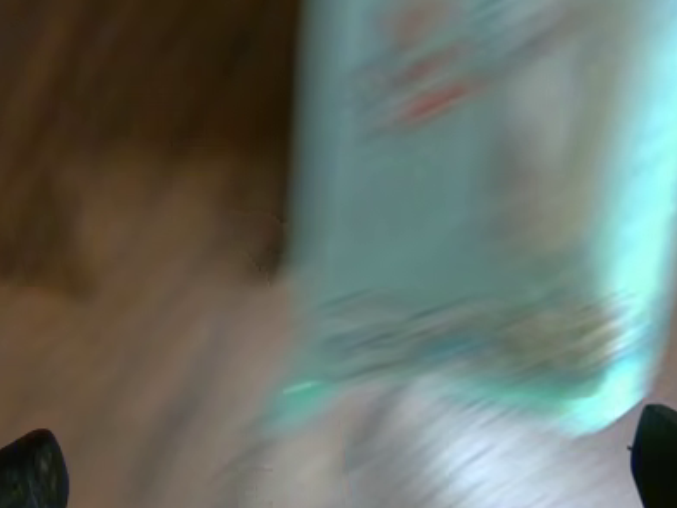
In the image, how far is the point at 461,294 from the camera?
13.3cm

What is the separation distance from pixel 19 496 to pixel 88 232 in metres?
0.058

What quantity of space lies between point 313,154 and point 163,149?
0.032 metres

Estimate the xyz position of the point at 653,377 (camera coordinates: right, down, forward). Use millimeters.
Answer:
(82, 32, 144)

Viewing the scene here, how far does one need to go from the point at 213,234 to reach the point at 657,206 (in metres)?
0.103

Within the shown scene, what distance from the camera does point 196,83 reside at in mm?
115

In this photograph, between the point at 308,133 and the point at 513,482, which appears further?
the point at 513,482

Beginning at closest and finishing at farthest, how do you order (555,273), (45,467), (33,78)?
(45,467) < (33,78) < (555,273)

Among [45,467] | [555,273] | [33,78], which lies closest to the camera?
[45,467]

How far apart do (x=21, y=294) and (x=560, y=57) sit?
12.9 centimetres

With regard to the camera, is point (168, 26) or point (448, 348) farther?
point (448, 348)

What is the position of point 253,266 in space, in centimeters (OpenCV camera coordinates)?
(-1.9, 0.3, 12.6)

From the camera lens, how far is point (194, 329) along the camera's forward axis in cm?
12.9

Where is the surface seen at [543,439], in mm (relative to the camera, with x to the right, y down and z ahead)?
(54, 49, 147)

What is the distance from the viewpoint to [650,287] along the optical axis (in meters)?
0.137

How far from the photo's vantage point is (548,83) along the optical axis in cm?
12.2

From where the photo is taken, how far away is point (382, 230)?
12.7 centimetres

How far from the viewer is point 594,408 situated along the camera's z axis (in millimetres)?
142

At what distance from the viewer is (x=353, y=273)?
0.129m

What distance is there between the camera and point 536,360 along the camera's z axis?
14.0 centimetres

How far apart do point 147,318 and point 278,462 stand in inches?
1.93

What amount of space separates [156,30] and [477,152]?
0.236 feet

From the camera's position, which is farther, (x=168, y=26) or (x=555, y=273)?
(x=555, y=273)
